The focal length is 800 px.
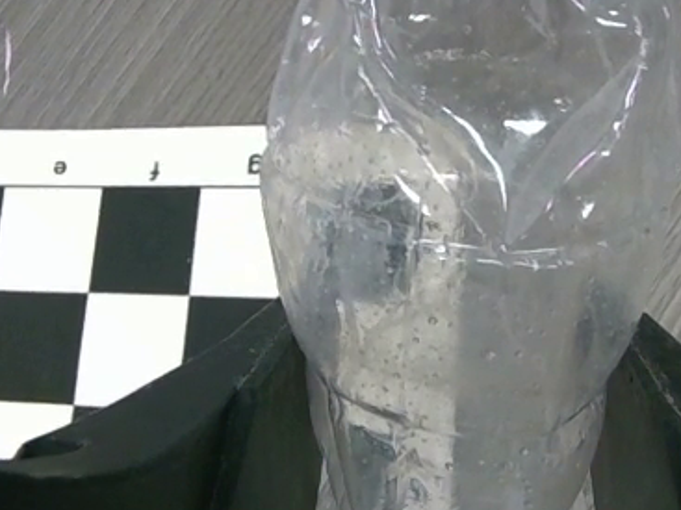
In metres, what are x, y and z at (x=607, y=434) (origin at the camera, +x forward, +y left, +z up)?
(0.109, -0.037, -0.025)

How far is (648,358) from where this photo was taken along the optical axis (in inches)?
3.84

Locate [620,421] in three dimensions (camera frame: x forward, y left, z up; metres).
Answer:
(0.099, -0.035, -0.021)

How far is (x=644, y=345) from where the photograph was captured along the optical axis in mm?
103

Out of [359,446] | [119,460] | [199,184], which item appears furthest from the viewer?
[199,184]

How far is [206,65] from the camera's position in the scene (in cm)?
28.7

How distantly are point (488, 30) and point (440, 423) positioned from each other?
0.147 ft

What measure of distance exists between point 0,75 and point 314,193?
0.260 meters

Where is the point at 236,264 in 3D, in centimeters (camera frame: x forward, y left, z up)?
(27.1, 3.3, -0.3)

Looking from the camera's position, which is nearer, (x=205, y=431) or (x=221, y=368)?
(x=205, y=431)

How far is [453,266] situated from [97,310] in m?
0.220

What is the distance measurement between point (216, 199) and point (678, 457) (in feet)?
0.719

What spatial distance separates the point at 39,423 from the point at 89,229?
2.58 inches

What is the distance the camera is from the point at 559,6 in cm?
8.6

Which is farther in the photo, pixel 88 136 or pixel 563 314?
pixel 88 136

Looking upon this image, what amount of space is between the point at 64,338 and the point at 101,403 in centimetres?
2.6

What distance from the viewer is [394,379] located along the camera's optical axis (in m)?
0.092

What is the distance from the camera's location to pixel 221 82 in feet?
0.933

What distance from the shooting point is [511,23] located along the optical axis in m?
0.086

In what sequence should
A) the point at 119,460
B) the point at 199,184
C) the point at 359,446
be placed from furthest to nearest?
the point at 199,184 > the point at 359,446 > the point at 119,460

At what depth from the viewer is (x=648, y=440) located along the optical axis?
8.5cm

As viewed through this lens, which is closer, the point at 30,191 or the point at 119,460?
the point at 119,460

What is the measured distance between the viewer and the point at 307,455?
0.399ft
